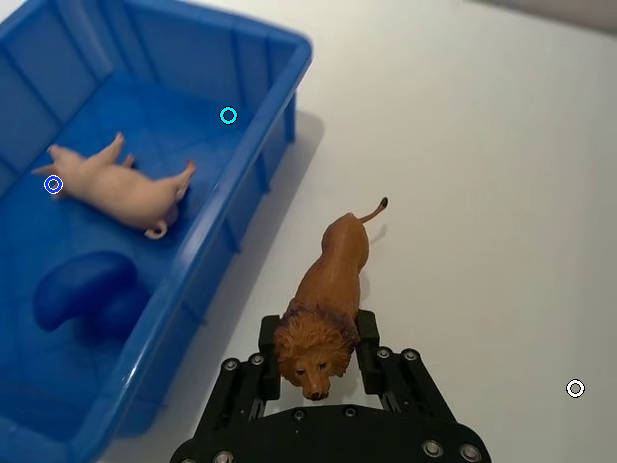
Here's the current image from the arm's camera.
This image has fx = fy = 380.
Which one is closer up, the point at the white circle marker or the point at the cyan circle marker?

Pretty sure it's the point at the white circle marker.

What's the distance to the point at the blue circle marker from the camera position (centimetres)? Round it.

25 cm or so.

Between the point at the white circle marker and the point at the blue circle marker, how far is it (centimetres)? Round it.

They're about 34 cm apart.

